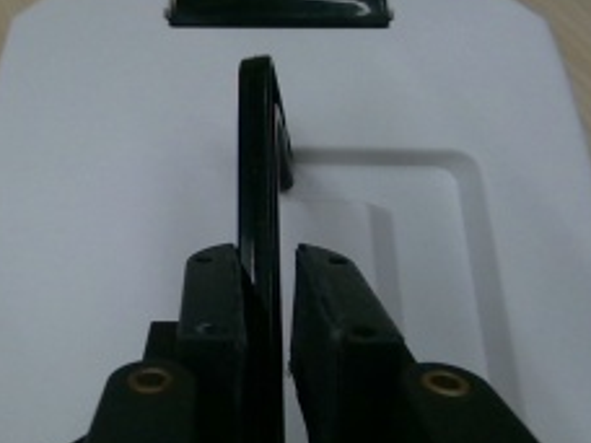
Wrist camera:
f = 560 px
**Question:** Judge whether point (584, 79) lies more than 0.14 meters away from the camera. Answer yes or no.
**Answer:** yes

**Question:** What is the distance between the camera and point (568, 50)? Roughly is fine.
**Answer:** 0.23 meters

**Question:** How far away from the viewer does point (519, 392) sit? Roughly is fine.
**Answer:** 0.14 meters

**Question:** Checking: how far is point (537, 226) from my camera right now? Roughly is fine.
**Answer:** 0.16 meters

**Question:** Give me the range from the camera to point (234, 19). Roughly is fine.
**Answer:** 0.18 meters

